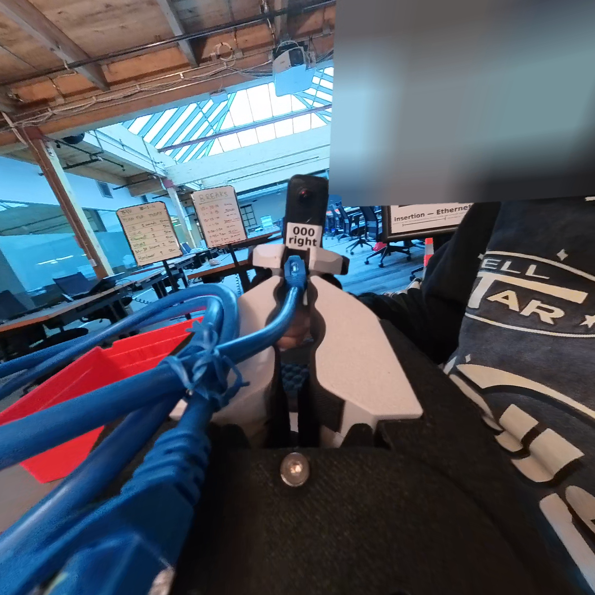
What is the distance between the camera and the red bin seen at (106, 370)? ~0.464 metres
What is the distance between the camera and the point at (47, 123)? ~3.467 metres
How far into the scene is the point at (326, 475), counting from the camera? ~0.048 metres
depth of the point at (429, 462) ~0.054 metres
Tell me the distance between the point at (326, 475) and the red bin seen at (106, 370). ~0.559 metres
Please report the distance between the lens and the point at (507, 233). ~0.233 metres
